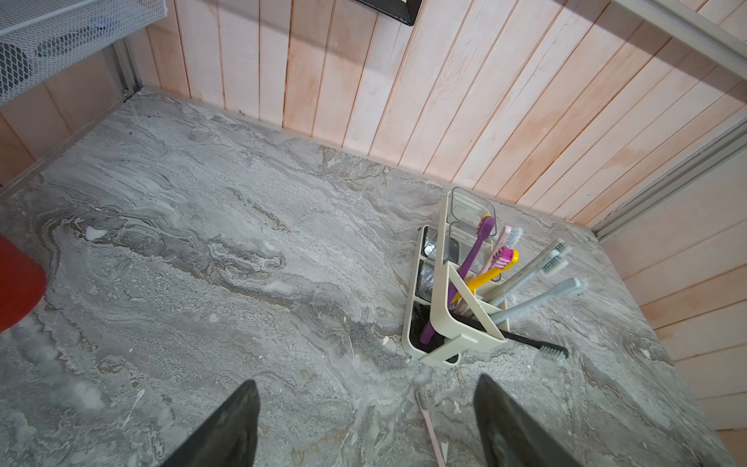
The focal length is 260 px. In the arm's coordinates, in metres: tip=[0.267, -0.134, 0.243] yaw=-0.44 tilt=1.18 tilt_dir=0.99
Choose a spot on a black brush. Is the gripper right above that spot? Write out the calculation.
Black brush: at (525, 341)
Where the gripper would land: (296, 439)
Gap right in the image: about 0.197 m
Gap up in the image: about 0.068 m
Image right, in the arm's axes = (cos(yaw), sin(yaw)) = (cos(-0.44), sin(-0.44)) = (0.905, -0.426)
Image up, in the arm's axes = (-sin(yaw), cos(yaw)) = (0.426, 0.905)
Move = gap right * image right + gap up * image up = 0.197 * (0.905, -0.426) + 0.068 * (0.426, 0.905) = (0.207, -0.022) m
Target = tip + move = (0.267, -0.134) + (0.207, -0.022) = (0.474, -0.156) m
Distance to move = sqrt(0.207^2 + (-0.022)^2) = 0.208 m
Lined up (within 0.02 m)? 0.208 >= 0.02, so no
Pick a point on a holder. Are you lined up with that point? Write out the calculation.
Holder: at (440, 299)
Where the gripper would land: (296, 439)
Gap right in the image: about 0.129 m
Gap up in the image: about 0.115 m
Image right, in the arm's axes = (cos(yaw), sin(yaw)) = (cos(-0.44), sin(-0.44)) = (0.905, -0.426)
Image up, in the arm's axes = (-sin(yaw), cos(yaw)) = (0.426, 0.905)
Move = gap right * image right + gap up * image up = 0.129 * (0.905, -0.426) + 0.115 * (0.426, 0.905) = (0.166, 0.049) m
Target = tip + move = (0.267, -0.134) + (0.166, 0.049) = (0.433, -0.085) m
Distance to move = sqrt(0.166^2 + 0.049^2) = 0.173 m
Lined up (within 0.02 m)? 0.173 >= 0.02, so no
